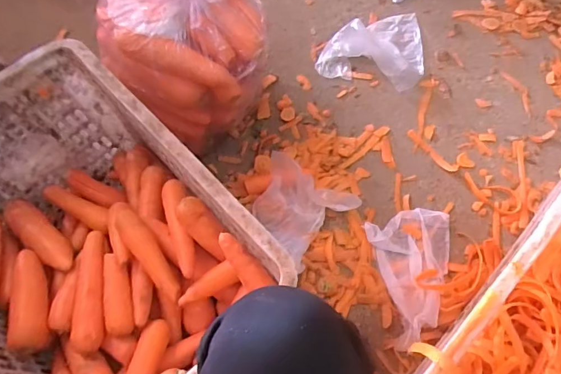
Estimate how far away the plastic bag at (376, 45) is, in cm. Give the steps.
Edges: (314, 63), (424, 62)
Actual size ≈ 23.0 cm
Apparent size = √((424 − 314)² + (63 − 62)²) = 110 px
Focal length ≈ 440 px
Depth = focal length × actual size ÷ apparent size = 440 × 23.0 ÷ 110 = 92.0 cm
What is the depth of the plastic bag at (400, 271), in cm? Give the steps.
Edges: (403, 210), (433, 327)
Actual size ≈ 19.3 cm
Apparent size = √((433 − 403)² + (327 − 210)²) = 121 px
Depth = focal length × actual size ÷ apparent size = 440 × 19.3 ÷ 121 = 70.2 cm
